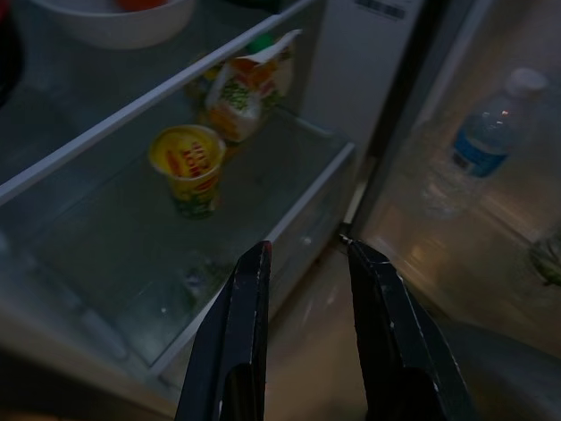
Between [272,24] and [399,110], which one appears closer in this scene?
[272,24]

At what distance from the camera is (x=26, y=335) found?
19.4 centimetres

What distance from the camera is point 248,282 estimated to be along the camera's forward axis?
0.278 feet

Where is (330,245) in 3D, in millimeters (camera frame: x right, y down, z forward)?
(119, 84, 868)

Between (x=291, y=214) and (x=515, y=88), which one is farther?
(x=291, y=214)

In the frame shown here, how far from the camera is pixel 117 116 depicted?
0.28 m

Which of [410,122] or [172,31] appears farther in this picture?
[410,122]

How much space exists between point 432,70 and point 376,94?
10.5 centimetres

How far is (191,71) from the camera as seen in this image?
1.071 ft

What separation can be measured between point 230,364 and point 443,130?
1.588ft

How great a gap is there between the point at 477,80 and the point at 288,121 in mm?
338

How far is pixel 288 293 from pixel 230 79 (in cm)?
49.2

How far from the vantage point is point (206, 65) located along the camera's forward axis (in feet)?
1.12

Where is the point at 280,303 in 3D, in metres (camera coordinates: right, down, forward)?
(0.001, 0.194, 0.752)

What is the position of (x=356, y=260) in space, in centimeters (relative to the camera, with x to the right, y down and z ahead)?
(2.1, 1.4, 9.8)

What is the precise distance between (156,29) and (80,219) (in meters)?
0.31

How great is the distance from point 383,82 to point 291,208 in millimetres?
226

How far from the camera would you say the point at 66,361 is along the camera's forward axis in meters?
0.23

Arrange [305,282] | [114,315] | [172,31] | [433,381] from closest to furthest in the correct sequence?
[433,381]
[172,31]
[114,315]
[305,282]

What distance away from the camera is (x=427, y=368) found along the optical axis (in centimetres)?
6.5

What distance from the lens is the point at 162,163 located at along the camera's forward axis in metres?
0.43

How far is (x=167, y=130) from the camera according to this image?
44.7 cm

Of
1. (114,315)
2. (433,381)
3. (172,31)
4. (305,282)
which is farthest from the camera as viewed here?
(305,282)
